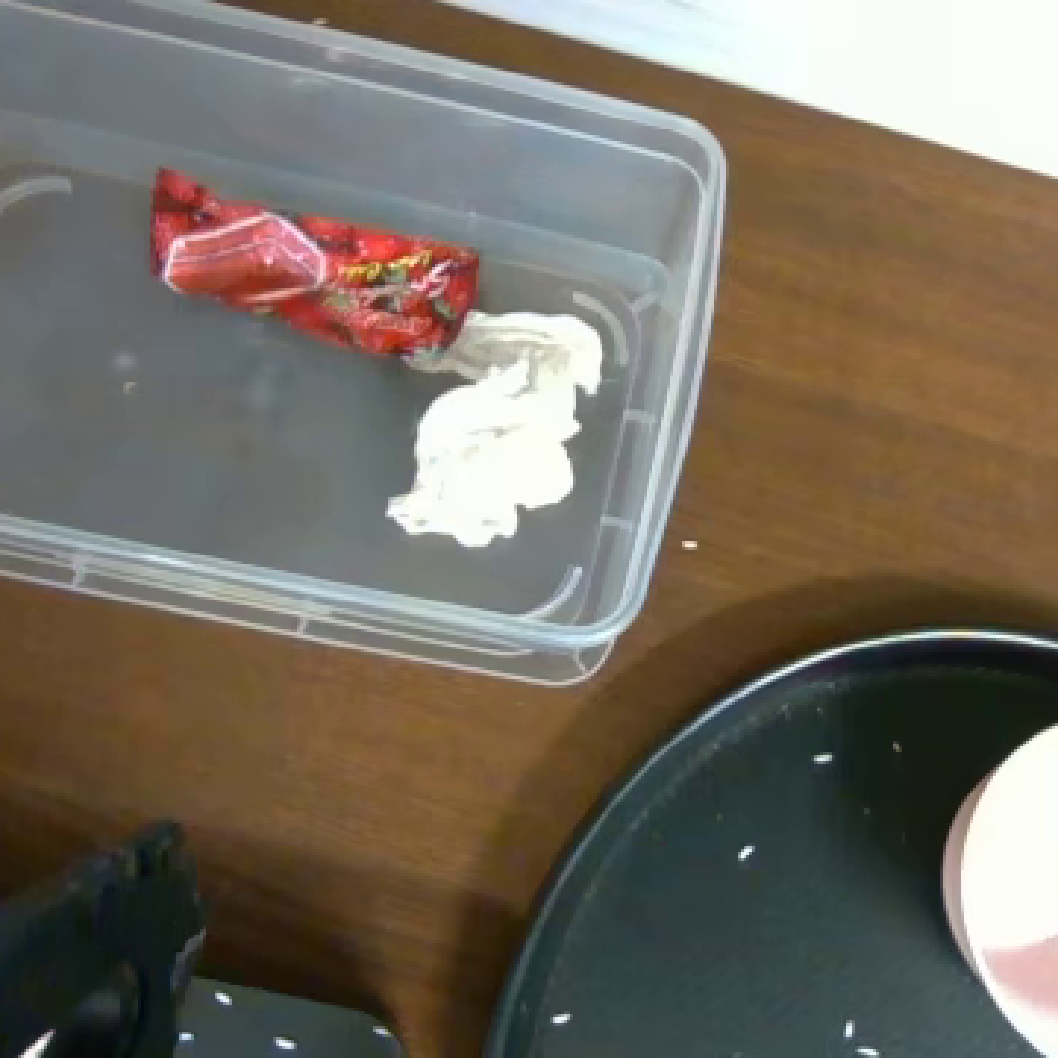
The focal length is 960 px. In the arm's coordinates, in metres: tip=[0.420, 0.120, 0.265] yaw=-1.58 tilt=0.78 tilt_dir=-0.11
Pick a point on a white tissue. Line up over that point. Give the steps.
White tissue: at (498, 442)
Spot straight below the gripper: (590, 850)
Offset right in the image ~ -0.041 m
Offset up in the image ~ 0.147 m
Image right, in the arm's axes = (cos(yaw), sin(yaw)) = (cos(-1.58), sin(-1.58)) = (-0.009, -1.000)
Image up, in the arm's axes = (-sin(yaw), cos(yaw)) = (1.000, -0.009)
Move = offset right * image right + offset up * image up = -0.041 * (-0.009, -1.000) + 0.147 * (1.000, -0.009) = (0.147, 0.040) m
New position = tip + move = (0.420, 0.120) + (0.147, 0.040) = (0.567, 0.160) m
Length of the move = sqrt(0.147**2 + 0.040**2) = 0.152 m
Lined up to begin with (within 0.02 m)? 0.152 >= 0.02, so no
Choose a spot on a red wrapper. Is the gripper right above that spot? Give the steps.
Red wrapper: at (301, 265)
Spot straight below the gripper: (590, 850)
Offset right in the image ~ -0.126 m
Offset up in the image ~ 0.220 m
Image right, in the arm's axes = (cos(yaw), sin(yaw)) = (cos(-1.58), sin(-1.58)) = (-0.009, -1.000)
Image up, in the arm's axes = (-sin(yaw), cos(yaw)) = (1.000, -0.009)
Move = offset right * image right + offset up * image up = -0.126 * (-0.009, -1.000) + 0.220 * (1.000, -0.009) = (0.221, 0.124) m
New position = tip + move = (0.420, 0.120) + (0.221, 0.124) = (0.641, 0.244) m
Length of the move = sqrt(0.221**2 + 0.124**2) = 0.253 m
Lined up (within 0.02 m)? 0.253 >= 0.02, so no
